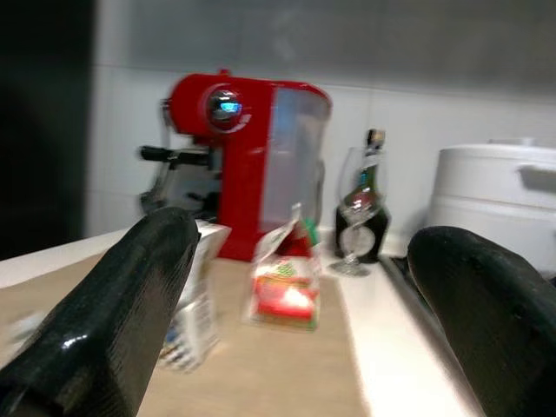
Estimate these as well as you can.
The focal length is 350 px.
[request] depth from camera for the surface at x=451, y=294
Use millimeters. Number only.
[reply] 82
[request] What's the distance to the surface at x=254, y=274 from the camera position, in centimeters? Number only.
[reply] 32.5
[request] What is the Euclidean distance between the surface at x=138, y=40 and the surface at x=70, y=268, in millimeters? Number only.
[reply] 593
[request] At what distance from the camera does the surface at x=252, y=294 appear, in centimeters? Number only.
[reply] 32.2
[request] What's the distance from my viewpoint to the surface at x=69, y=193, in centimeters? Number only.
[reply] 78.7
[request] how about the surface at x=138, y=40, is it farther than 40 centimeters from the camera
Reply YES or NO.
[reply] YES
